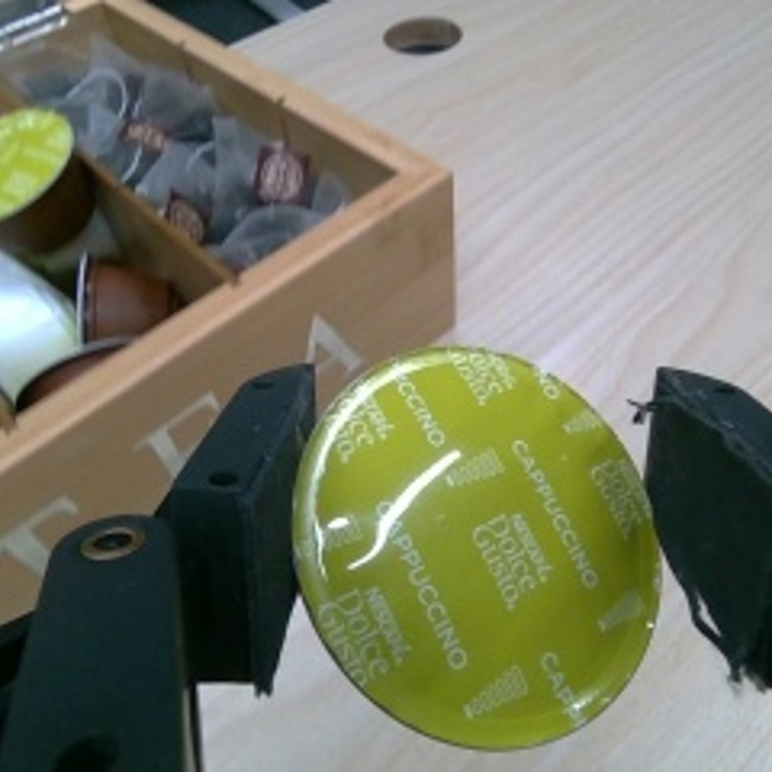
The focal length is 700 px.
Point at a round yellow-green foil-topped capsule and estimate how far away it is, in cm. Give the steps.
Pixel: (477, 554)
Edges: (297, 548), (657, 548)
Apparent span = 657 - 297 = 360 px
Physical span ≈ 4.3 cm
Distance from the camera = focal length * physical span / apparent span = 700 * 4.3 / 360 = 8.4 cm
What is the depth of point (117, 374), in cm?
18.3
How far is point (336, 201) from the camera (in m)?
0.24
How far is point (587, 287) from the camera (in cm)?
29.8
